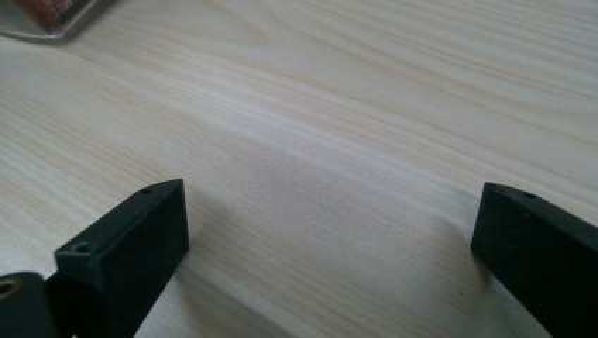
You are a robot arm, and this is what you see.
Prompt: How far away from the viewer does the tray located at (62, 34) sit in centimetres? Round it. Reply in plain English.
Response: The tray located at (62, 34) appears at a camera distance of 14cm.

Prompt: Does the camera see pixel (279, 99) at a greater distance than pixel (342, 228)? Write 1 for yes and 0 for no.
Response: 1

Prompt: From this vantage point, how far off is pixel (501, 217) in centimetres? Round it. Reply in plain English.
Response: From the lens, pixel (501, 217) is about 7cm away.

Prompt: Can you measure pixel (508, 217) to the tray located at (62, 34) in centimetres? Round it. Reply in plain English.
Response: The distance of pixel (508, 217) from the tray located at (62, 34) is about 18cm.

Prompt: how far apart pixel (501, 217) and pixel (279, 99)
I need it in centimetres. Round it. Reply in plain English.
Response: Measured point to point, pixel (501, 217) and pixel (279, 99) are 9cm apart.

